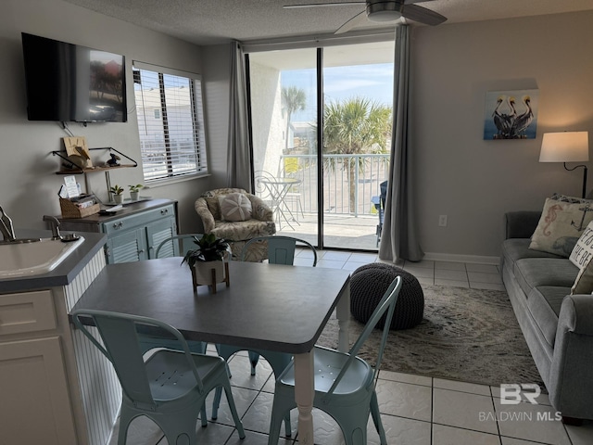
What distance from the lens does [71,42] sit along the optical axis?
331 centimetres

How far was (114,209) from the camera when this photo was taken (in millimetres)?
3346

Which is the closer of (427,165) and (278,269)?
(278,269)

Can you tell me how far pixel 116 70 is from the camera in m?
3.61

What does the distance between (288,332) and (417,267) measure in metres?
3.26

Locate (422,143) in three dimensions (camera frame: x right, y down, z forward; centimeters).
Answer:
(134, -84, 451)

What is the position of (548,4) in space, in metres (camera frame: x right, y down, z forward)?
(2.13, -1.84, 3.57)

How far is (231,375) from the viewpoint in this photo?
2525 mm

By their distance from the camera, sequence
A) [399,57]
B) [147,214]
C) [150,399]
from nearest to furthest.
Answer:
[150,399] → [147,214] → [399,57]

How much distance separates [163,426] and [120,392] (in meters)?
0.79

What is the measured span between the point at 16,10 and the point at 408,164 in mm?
3544

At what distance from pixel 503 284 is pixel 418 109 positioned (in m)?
1.94

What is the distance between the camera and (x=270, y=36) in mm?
4699

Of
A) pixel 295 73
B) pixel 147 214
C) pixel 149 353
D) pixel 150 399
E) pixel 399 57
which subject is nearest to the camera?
pixel 150 399

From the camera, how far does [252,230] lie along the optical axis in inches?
172

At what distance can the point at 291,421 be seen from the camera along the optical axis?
2131 mm

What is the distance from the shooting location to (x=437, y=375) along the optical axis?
2475mm

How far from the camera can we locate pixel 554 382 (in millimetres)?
2031

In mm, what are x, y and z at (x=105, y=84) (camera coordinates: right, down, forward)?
(-1588, -1142, 3512)

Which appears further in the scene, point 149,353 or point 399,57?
point 399,57

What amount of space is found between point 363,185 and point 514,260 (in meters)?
2.92

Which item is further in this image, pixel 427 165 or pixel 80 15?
pixel 427 165

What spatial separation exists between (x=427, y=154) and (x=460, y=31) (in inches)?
48.2
